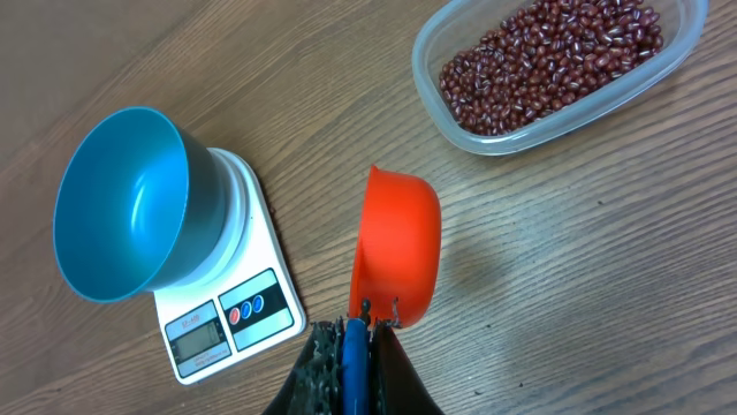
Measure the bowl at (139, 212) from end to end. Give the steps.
Actual span ≈ 16.5 cm
Edge pixels: (74, 289), (191, 138)
Apparent span = √((191 - 74)² + (289 - 138)²) = 191 px
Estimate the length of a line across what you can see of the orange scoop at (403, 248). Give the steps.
Actual span ≈ 2.9 cm
Edge pixels: (358, 241), (439, 254)
Apparent span = √((439 - 358)² + (254 - 241)²) = 82 px
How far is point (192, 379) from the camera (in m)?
0.356
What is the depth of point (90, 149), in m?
0.348
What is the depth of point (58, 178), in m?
0.536
